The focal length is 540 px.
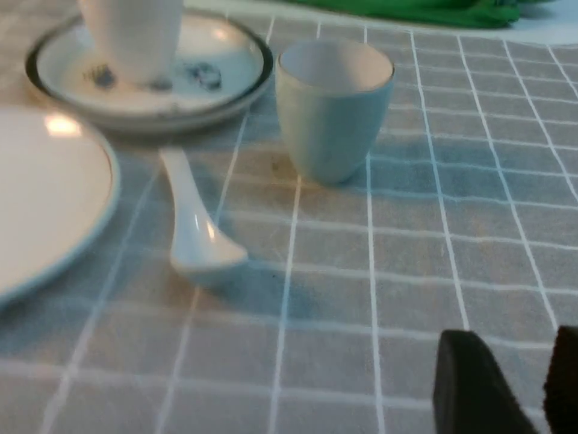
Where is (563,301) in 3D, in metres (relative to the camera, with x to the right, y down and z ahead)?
(0.155, 0.048, 0.302)

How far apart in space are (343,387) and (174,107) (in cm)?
26.1

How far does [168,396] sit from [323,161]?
6.91 inches

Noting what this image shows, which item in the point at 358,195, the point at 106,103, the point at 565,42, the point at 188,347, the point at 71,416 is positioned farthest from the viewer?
the point at 565,42

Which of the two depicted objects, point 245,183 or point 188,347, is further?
point 245,183

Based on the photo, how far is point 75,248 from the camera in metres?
0.29

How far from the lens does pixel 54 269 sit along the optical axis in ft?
0.93

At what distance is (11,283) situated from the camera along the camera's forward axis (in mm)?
274

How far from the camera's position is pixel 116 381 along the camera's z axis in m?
0.26

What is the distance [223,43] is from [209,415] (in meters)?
0.35

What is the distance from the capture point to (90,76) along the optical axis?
0.45m

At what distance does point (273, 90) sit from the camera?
1.528 feet

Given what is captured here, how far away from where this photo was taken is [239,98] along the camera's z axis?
1.345ft

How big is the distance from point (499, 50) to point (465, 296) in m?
0.35

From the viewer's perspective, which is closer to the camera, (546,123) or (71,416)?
(71,416)

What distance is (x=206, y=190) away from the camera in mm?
364

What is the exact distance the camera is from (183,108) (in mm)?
424

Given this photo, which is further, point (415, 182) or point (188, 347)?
point (415, 182)

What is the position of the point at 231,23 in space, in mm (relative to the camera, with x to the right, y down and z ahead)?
(-52, -175, 503)

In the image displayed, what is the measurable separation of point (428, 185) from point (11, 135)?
28.2cm

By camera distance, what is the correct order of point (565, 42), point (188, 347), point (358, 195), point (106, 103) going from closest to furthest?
point (188, 347) < point (358, 195) < point (106, 103) < point (565, 42)

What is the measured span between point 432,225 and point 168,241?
0.17 m

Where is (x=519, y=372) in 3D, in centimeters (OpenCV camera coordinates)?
(11.4, 7.7, 26.6)
